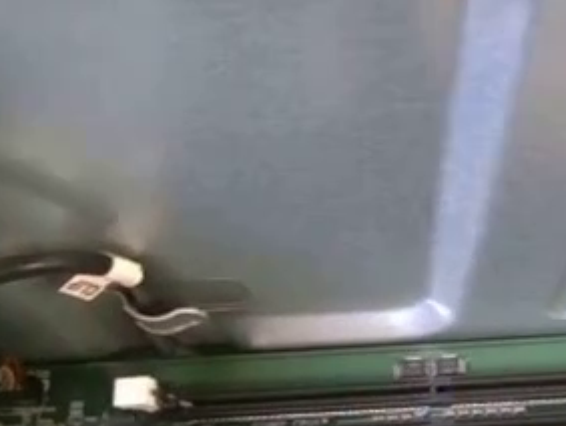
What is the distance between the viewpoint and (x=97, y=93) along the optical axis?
0.114 m

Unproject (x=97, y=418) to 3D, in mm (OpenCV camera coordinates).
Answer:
(-44, 50, 193)

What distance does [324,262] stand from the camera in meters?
0.163

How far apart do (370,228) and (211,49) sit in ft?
0.184

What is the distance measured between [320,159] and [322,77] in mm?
21

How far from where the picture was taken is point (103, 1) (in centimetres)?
9.7

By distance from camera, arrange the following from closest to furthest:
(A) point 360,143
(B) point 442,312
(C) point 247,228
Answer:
(A) point 360,143 < (C) point 247,228 < (B) point 442,312

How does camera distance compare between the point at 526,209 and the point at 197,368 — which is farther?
the point at 197,368

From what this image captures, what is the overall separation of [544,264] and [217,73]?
8.1 centimetres

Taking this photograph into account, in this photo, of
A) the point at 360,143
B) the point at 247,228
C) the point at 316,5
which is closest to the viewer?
the point at 316,5

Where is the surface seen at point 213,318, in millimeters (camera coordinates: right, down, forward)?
(-16, 25, 186)

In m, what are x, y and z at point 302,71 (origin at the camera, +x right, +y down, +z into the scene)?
(0.003, -0.019, 0.108)

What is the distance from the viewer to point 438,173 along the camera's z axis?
132mm

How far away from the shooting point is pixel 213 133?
12.2cm

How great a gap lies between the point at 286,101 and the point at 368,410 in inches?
3.77

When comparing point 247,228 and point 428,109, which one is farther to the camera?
point 247,228

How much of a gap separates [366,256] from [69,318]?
66 mm

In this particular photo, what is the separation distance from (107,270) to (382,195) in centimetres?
5.5

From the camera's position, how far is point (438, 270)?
0.164 m

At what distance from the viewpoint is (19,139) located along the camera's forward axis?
12.2 centimetres

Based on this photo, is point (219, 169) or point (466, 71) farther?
point (219, 169)

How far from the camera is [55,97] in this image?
114 millimetres

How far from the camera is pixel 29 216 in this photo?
143 mm
